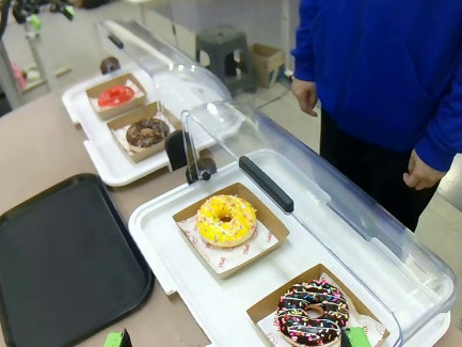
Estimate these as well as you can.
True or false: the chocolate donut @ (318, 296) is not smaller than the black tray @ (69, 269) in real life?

false

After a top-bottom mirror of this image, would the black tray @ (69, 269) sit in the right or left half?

left

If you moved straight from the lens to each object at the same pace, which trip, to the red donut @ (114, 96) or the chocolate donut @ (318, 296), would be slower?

the red donut

